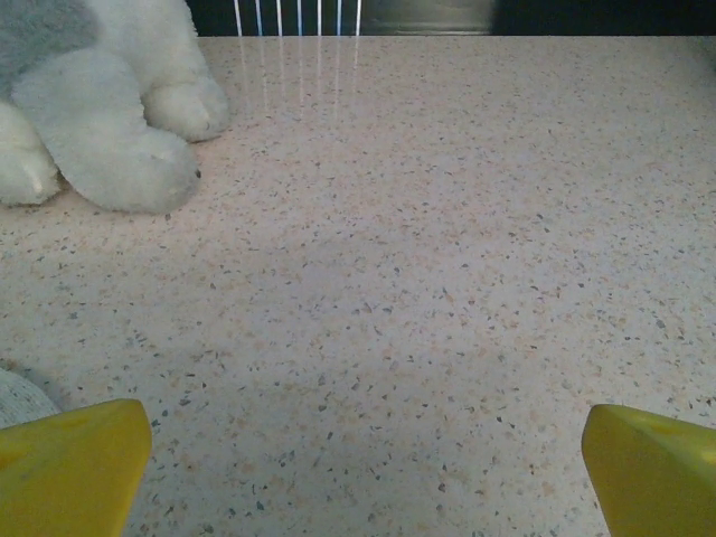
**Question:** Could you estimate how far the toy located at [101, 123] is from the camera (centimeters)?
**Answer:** approximately 20.4 centimeters

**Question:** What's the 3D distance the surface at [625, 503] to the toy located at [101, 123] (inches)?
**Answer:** approximately 9.4 inches

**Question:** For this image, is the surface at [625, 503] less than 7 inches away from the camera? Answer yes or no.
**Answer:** yes

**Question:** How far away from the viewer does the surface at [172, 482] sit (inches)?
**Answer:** approximately 5.9 inches

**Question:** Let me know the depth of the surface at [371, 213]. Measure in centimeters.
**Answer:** approximately 24.8 centimeters

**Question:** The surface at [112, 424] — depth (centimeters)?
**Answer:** approximately 8.2 centimeters

